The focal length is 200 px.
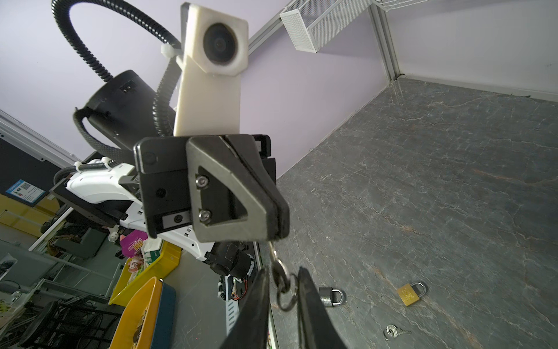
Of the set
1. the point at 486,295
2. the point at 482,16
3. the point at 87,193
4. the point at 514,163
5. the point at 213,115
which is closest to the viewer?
the point at 213,115

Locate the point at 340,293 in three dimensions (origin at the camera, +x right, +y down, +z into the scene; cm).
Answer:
(11.4, 23.0, 38.5)

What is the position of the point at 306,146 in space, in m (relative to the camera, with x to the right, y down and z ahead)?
(0.094, -0.079, 0.766)

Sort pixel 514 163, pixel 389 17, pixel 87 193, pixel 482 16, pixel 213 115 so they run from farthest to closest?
pixel 389 17
pixel 482 16
pixel 514 163
pixel 87 193
pixel 213 115

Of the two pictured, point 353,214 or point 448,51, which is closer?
point 353,214

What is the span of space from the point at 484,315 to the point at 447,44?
58.7 centimetres

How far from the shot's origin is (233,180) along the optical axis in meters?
0.099

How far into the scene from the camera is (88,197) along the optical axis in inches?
12.40

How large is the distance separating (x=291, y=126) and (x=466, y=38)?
0.506 metres

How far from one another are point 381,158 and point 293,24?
40.7 centimetres

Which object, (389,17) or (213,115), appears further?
(389,17)

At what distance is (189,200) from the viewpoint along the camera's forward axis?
0.457 ft

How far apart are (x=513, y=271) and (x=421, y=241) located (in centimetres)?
11.2

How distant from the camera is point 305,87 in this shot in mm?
684

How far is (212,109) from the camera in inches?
5.39

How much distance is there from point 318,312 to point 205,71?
0.430ft

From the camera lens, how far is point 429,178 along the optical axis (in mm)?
427

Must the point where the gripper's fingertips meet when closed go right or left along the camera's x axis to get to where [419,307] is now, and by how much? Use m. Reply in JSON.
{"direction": "right", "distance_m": 0.220}

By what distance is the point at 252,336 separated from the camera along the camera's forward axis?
6.0 cm

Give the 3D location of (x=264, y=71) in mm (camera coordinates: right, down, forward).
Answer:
(-57, -292, 628)

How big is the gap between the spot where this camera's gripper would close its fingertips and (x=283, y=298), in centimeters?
43.4

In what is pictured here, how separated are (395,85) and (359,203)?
458 millimetres

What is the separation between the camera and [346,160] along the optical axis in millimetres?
609

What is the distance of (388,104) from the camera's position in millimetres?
652

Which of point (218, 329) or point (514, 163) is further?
point (218, 329)

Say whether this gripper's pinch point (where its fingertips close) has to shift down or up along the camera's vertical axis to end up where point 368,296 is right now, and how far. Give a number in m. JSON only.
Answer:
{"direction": "down", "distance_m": 0.172}

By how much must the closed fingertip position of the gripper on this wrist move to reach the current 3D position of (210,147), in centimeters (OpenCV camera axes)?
(-4.2, -6.2, 2.3)
